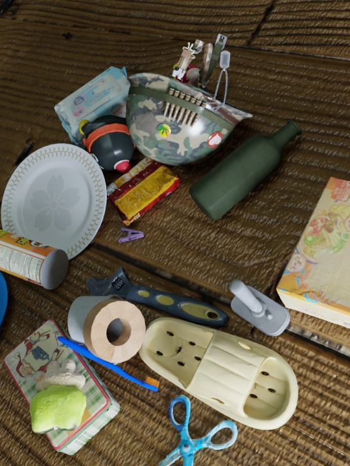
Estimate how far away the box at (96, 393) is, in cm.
95.6
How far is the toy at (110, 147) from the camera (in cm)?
114.2
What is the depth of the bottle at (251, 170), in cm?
99.2
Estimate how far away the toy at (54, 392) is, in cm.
89.0
